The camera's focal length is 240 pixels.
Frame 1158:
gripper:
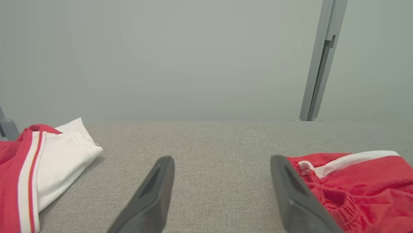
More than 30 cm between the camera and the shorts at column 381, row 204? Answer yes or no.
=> No.
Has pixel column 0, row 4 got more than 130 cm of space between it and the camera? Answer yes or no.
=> No.
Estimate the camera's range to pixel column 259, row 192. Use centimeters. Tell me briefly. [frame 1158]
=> I'd estimate 29.1 cm.
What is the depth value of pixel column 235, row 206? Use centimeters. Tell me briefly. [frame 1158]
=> Pixel column 235, row 206 sits about 27.3 cm away.
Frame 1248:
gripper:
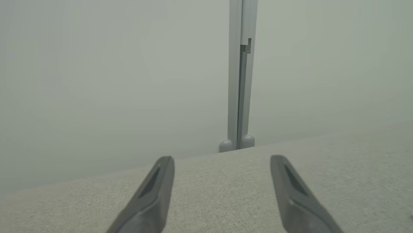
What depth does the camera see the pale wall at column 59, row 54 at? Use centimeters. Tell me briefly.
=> That's 51.9 cm.
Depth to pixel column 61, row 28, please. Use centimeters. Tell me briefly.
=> I'd say 50.5 cm.
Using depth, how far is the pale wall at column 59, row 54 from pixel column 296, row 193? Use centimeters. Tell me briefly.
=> The distance is about 56.6 cm.
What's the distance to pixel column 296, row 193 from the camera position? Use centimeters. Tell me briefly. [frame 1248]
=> It's roughly 7.8 cm from the lens.
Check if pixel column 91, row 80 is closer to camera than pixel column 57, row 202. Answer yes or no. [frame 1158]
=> No.
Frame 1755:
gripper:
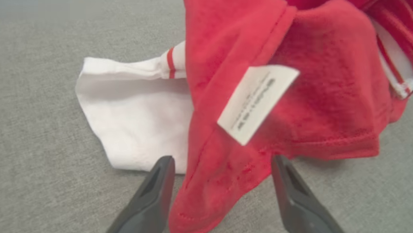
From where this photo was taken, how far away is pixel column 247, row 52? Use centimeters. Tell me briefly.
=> Estimated at 10.3 cm.
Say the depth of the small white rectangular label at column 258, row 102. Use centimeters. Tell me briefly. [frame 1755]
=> I'd estimate 8.7 cm.
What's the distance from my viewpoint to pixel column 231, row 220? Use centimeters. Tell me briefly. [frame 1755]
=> It's roughly 13.3 cm from the lens.
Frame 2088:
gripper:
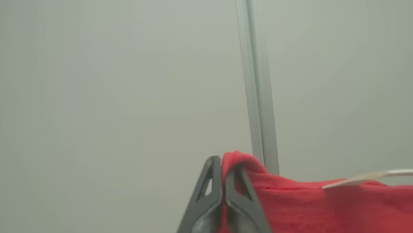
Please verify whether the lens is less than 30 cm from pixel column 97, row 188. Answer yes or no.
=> No.
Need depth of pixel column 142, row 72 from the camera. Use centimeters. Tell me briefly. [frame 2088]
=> I'd estimate 51.6 cm.
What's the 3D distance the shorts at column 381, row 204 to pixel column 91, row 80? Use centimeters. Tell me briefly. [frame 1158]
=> Just about 79.1 cm.
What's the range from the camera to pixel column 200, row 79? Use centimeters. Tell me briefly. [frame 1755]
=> Close to 11.6 cm.
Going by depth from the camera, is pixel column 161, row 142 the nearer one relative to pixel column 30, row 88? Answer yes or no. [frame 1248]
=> No.
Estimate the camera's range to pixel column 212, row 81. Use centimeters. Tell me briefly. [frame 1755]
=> 10.5 cm from the camera.
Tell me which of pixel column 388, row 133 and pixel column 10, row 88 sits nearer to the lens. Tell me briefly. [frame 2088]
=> I'd say pixel column 10, row 88.
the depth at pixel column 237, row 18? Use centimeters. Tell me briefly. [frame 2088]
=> Around 57.0 cm.
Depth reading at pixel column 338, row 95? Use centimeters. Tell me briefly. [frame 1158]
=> That's 77.9 cm.
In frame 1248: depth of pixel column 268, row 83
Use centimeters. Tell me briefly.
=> Estimated at 67.3 cm.
